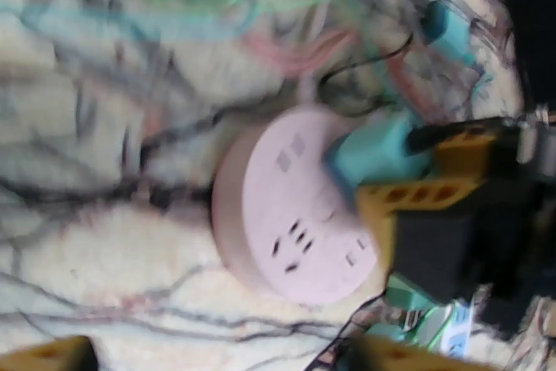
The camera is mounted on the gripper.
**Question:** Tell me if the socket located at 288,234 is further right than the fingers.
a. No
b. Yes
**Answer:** b.

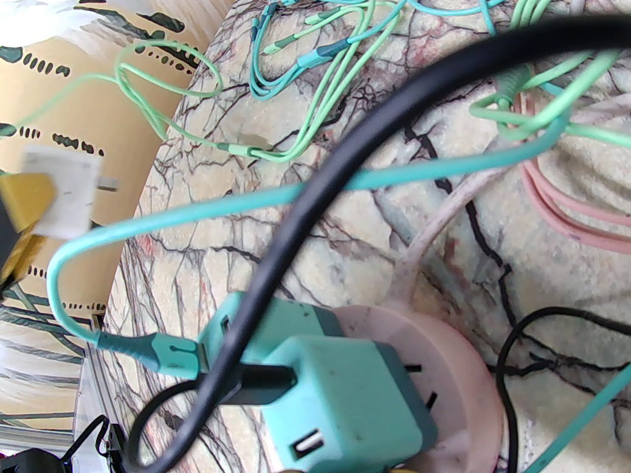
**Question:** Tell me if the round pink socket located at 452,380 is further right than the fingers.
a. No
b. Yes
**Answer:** b.

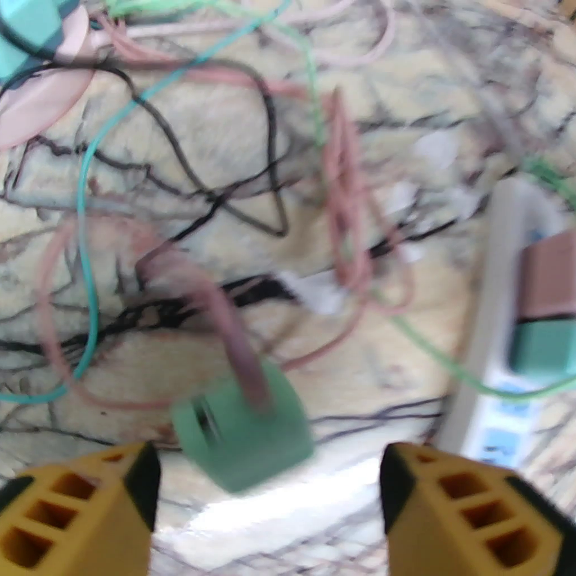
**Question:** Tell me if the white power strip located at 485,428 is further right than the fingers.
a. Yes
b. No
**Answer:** a.

